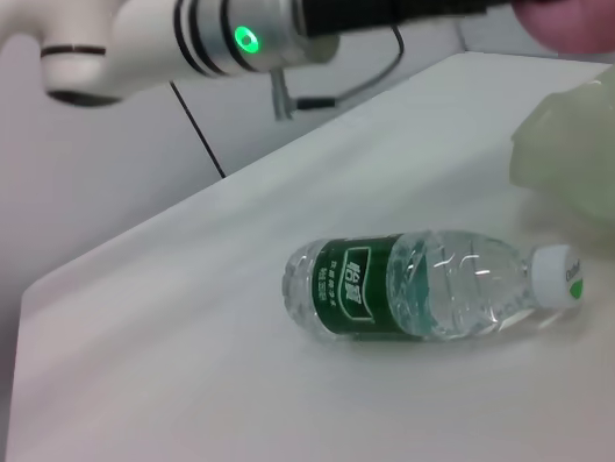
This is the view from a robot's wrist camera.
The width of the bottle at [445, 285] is 5.9 centimeters.
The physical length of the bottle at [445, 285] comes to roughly 17.7 centimeters.
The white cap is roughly 2.7 centimeters across.
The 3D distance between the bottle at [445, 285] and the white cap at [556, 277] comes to 6.0 centimeters.
